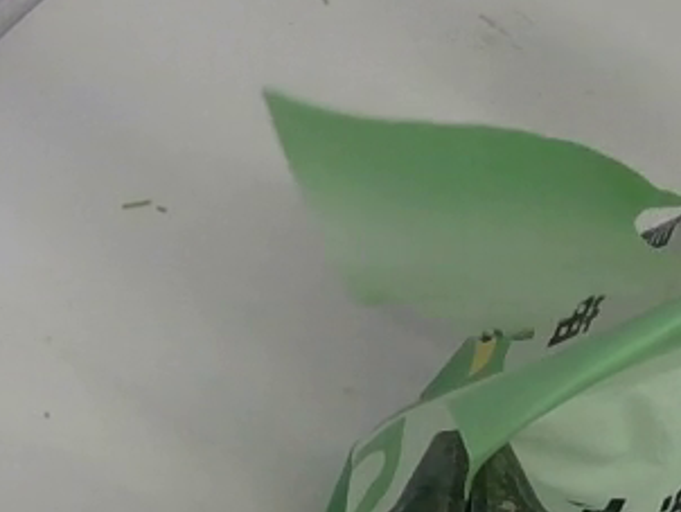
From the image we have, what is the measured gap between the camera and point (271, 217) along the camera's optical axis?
49.0 centimetres

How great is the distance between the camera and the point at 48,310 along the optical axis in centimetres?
47.3

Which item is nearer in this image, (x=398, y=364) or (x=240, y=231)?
(x=398, y=364)

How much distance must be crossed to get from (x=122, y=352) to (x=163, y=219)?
77mm

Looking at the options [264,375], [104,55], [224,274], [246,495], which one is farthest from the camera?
[104,55]

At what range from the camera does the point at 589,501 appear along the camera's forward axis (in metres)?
0.160

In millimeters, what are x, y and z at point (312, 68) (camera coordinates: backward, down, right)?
(-536, -109, -15)

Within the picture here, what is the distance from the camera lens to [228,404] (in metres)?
0.441

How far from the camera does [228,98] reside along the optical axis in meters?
0.529

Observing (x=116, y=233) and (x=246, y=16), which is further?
(x=246, y=16)

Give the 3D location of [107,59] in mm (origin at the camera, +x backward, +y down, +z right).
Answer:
(-547, -112, -132)

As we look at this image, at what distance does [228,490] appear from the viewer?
0.421m

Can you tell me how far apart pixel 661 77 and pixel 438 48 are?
0.444 ft

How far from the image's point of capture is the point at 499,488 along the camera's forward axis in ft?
0.360

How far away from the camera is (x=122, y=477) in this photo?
429 millimetres

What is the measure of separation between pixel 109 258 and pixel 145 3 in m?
0.172

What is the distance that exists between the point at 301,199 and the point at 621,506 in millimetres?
348

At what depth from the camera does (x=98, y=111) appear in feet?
1.738

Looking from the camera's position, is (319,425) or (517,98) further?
(517,98)

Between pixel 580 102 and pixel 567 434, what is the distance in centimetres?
39.4

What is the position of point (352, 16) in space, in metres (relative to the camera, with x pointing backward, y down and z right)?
(-0.553, -0.144, 0.009)

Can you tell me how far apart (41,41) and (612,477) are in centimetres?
48.3

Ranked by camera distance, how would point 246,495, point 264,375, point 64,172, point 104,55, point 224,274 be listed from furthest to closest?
point 104,55 > point 64,172 > point 224,274 > point 264,375 > point 246,495
